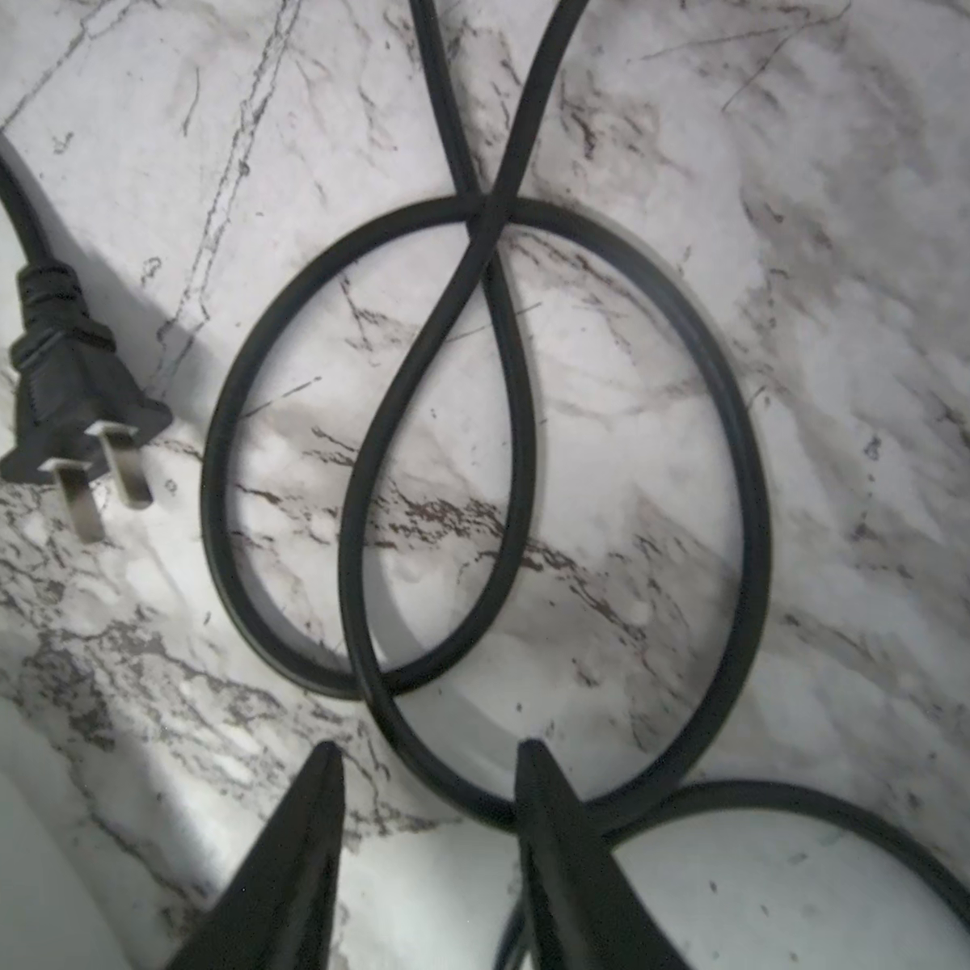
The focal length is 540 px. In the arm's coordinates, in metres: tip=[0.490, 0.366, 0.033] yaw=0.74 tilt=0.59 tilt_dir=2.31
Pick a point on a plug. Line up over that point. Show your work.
Plug: at (89, 415)
Spot straight below the gripper: (435, 756)
Gap right in the image: about -0.065 m
Gap up in the image: about 0.059 m
Image right, in the arm's axes = (cos(yaw), sin(yaw)) = (cos(0.74), sin(0.74)) = (0.738, 0.674)
Image up, in the arm's axes = (-sin(yaw), cos(yaw)) = (-0.674, 0.738)
Move = gap right * image right + gap up * image up = -0.065 * (0.738, 0.674) + 0.059 * (-0.674, 0.738) = (-0.088, 0.000) m
New position = tip + move = (0.490, 0.366) + (-0.088, 0.000) = (0.402, 0.366) m
Distance to move = sqrt((-0.088)^2 + 0.000^2) = 0.088 m
Lined up before moving (within 0.02 m)? 0.088 >= 0.02, so no
